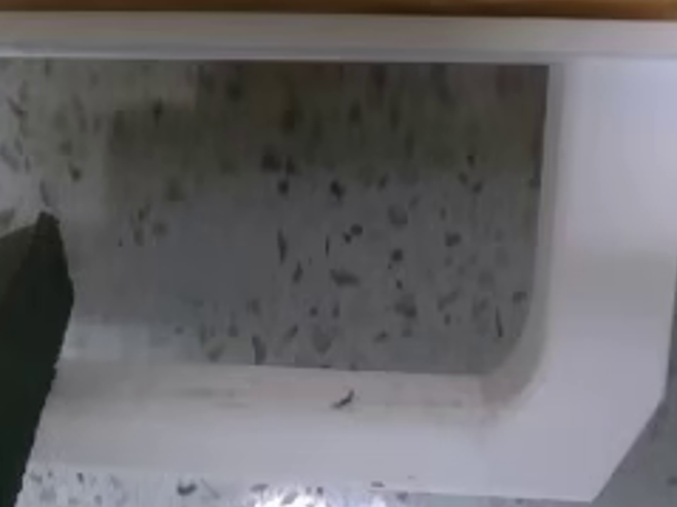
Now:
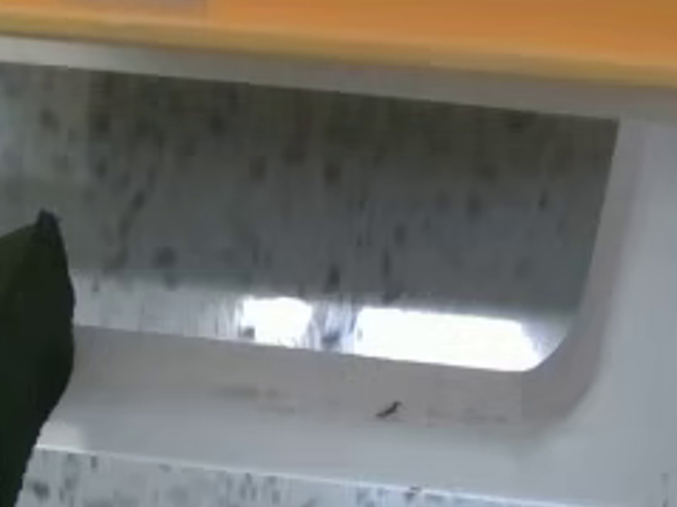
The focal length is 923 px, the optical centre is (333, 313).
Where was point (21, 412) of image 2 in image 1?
on the gripper
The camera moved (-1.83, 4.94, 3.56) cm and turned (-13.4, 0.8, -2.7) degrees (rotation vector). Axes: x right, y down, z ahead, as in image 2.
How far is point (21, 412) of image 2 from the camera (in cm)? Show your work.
Match in image 1: it moves with the camera, so can't triangulate
Depth by eye ≈ 10.5 cm
